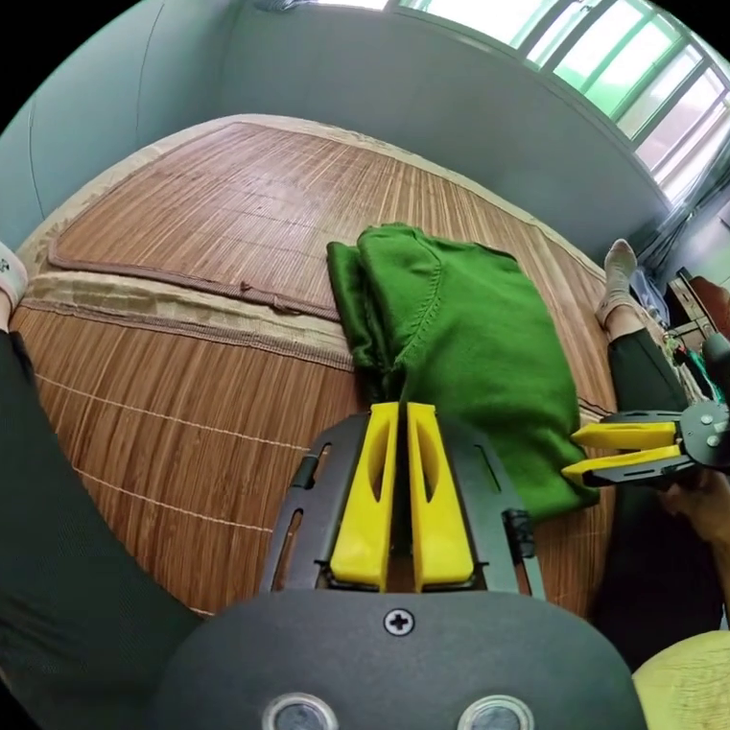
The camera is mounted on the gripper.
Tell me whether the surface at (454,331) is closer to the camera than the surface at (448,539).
No
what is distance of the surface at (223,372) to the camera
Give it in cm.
21.3 cm
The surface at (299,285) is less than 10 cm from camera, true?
No
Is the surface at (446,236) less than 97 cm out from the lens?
Yes
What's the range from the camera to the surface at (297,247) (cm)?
32.8 cm
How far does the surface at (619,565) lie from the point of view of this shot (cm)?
18.3 cm
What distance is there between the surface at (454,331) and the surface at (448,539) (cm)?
21.3 cm
